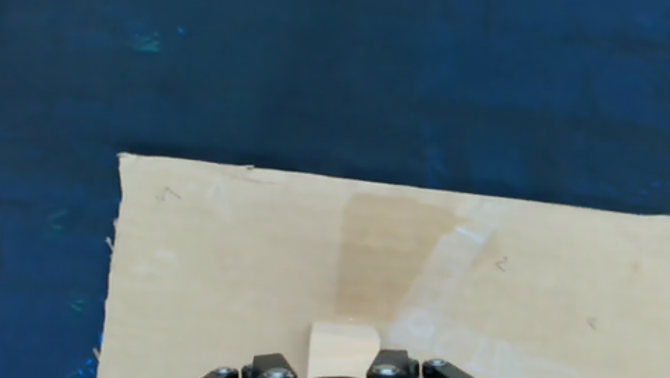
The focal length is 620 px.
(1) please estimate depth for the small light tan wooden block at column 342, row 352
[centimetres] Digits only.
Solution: 27.1
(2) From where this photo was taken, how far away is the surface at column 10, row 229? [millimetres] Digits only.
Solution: 298
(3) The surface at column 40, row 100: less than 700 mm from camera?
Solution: Yep
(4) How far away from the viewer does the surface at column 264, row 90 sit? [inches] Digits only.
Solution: 11.8
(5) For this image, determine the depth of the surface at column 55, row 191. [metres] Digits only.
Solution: 0.298
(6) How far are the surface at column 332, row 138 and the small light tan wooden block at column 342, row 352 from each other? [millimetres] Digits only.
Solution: 100
